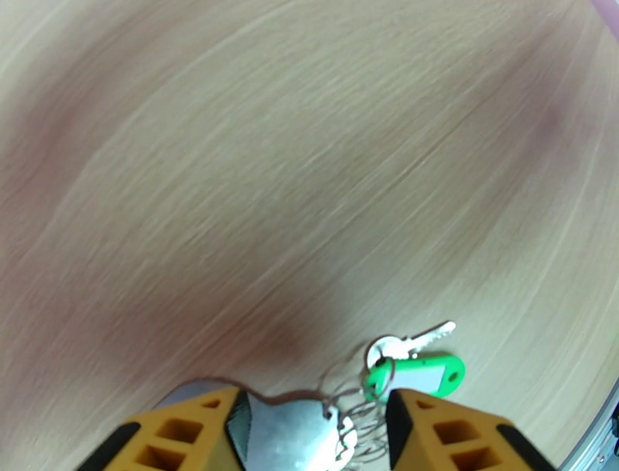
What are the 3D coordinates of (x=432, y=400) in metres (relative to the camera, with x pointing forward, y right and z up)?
(0.079, 0.032, -0.044)

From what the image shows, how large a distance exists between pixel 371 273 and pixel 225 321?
0.187 feet

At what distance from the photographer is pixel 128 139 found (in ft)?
0.344

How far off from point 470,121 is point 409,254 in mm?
69

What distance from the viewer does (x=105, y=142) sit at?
103mm

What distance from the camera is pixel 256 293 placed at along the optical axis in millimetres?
115

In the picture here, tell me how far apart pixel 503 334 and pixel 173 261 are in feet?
0.493

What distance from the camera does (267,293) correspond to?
0.378 feet

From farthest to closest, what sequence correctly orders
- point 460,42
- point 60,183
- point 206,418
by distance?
point 460,42 → point 60,183 → point 206,418

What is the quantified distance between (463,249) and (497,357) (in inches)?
2.37

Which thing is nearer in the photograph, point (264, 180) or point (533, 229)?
point (264, 180)

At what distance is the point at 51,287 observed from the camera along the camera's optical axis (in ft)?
0.325

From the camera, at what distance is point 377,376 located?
0.396ft

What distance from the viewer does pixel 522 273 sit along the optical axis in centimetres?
13.6

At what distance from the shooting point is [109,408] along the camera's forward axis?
10.4 cm

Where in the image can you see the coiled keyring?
(351, 422)

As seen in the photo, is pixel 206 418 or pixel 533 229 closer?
pixel 206 418

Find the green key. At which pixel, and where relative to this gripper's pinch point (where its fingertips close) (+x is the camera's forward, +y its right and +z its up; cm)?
[422,373], offset (3.3, 4.1, -0.6)

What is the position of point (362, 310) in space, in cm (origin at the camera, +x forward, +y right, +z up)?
(12.1, 1.7, -2.5)
